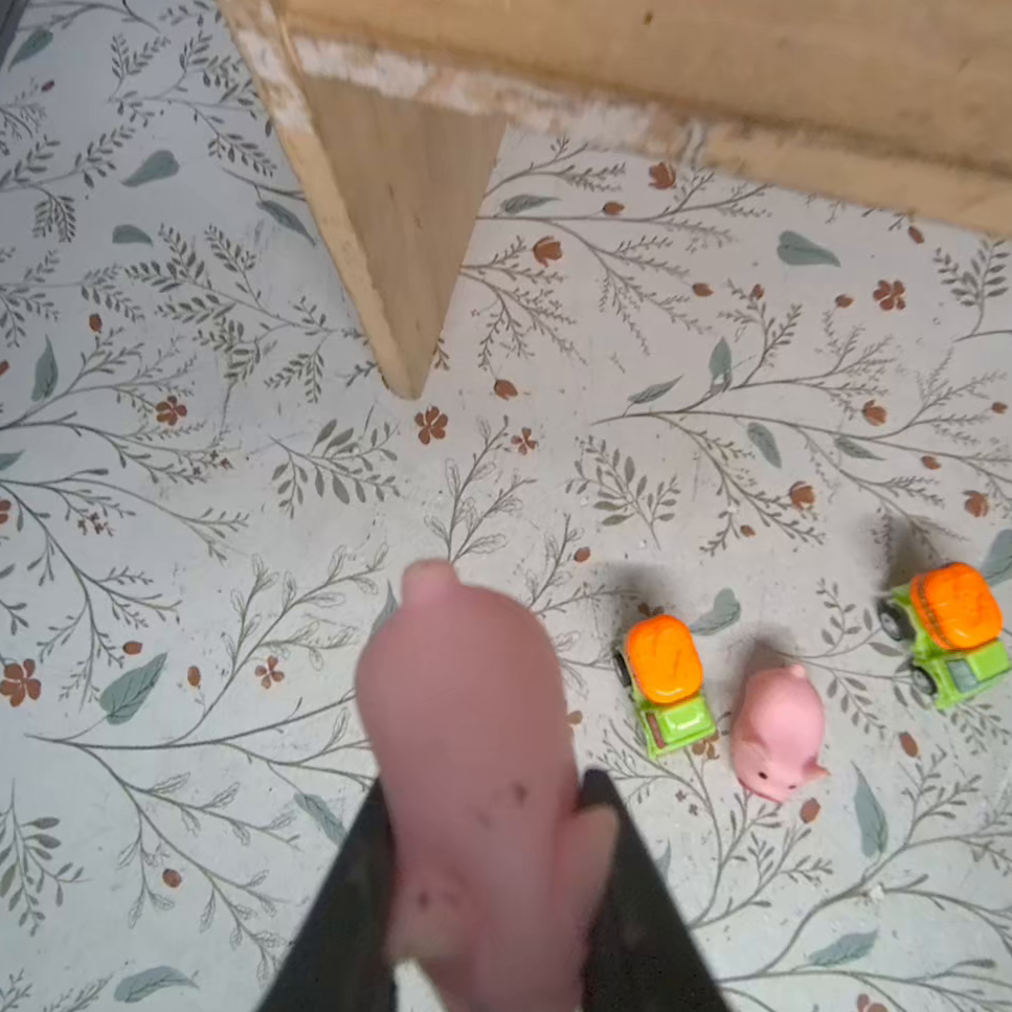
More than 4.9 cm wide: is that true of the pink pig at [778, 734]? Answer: nope
